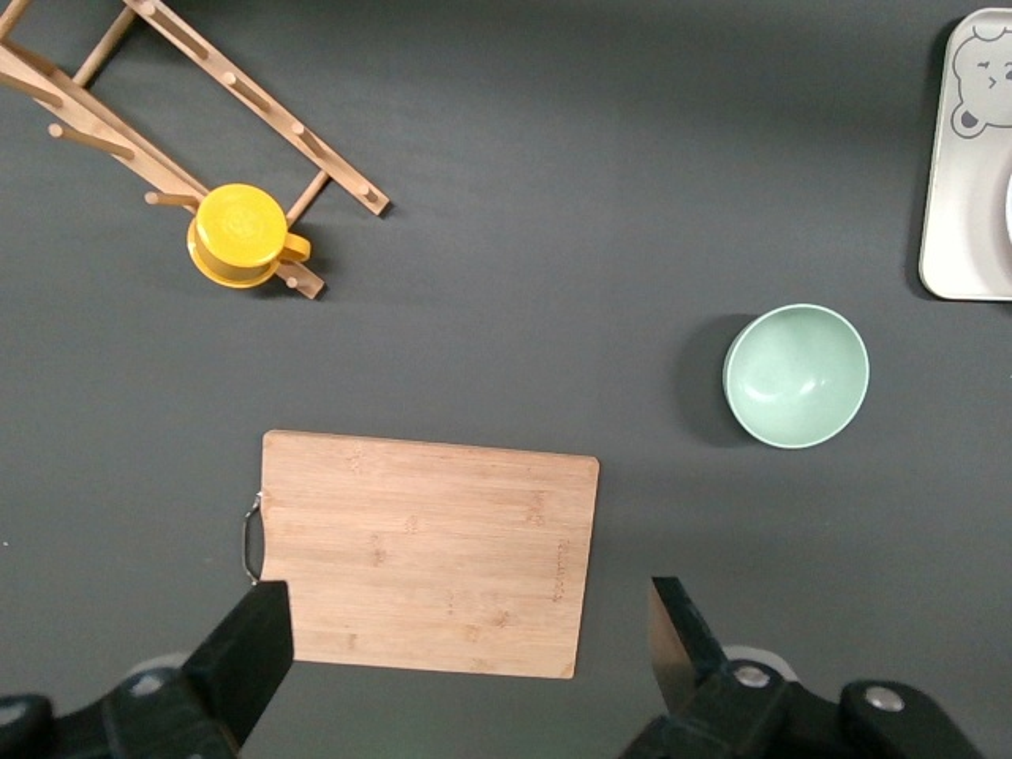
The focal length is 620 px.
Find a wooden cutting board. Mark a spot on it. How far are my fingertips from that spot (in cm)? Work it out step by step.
Where the fingertips would meet: at (472, 617), depth ≈ 16.4 cm
Wooden cutting board: at (422, 554), depth ≈ 61.9 cm
Ahead = object depth - fingertip depth = 61.9 - 16.4 = 45.5 cm
Right of the fingertips ≈ -7.8 cm
Down from the fingertips ≈ 10.7 cm
Total distance = √(ahead² + right² + down²) = √(45.5² + (-7.8)² + 10.7²) = 47.4 cm
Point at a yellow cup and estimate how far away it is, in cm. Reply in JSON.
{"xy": [241, 237], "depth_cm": 47.9}
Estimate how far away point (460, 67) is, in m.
0.566
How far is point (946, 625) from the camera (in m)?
0.663
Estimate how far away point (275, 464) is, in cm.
60.1
